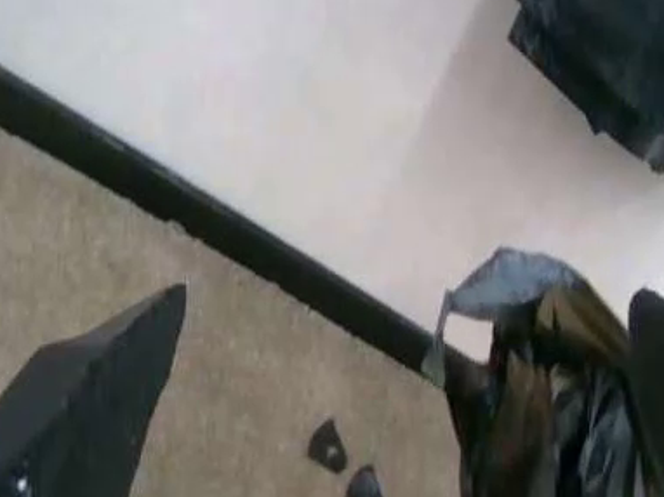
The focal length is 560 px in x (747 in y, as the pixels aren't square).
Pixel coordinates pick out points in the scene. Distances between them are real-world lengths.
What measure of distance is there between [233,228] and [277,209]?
0.06m

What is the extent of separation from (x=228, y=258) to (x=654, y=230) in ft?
1.55

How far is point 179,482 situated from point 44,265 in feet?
0.69

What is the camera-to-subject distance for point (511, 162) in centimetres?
56.1

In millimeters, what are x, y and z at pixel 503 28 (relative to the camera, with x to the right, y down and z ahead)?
(151, -144, 494)

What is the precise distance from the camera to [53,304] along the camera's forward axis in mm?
542

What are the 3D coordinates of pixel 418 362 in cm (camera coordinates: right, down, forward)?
(11.2, 11.0, 71.2)

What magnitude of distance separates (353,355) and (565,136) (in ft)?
1.01

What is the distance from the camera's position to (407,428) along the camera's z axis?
671 millimetres

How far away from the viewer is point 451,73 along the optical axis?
523mm

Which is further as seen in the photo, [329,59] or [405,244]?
[405,244]

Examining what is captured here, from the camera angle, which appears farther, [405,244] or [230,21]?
[405,244]

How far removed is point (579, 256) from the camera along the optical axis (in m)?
0.61

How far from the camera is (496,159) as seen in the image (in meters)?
0.56

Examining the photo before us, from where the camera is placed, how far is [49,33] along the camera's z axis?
0.57 m

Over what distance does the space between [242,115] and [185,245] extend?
0.15m

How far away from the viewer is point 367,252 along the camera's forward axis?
64.7 cm

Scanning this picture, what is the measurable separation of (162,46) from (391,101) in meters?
0.22

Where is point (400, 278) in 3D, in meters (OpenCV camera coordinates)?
(0.082, 0.028, 0.661)

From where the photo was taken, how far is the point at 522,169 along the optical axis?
1.844 ft
